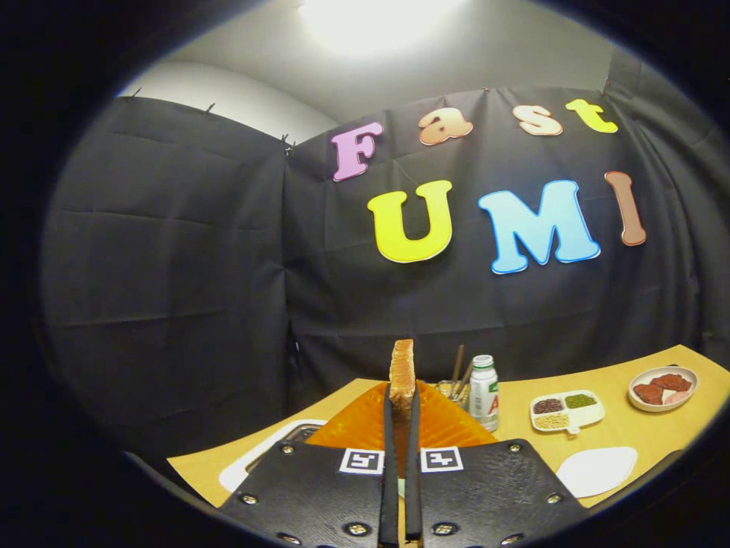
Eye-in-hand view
What's the distance from my viewpoint to the white divided dish seen at (567, 412)? Give it in inches.
11.0 inches

What's the distance from my viewpoint to the point at (336, 246)? Give it in inches.
35.9 inches

What's the distance from my viewpoint to the green cap seen at (484, 361)? Give it in inches.
13.9 inches

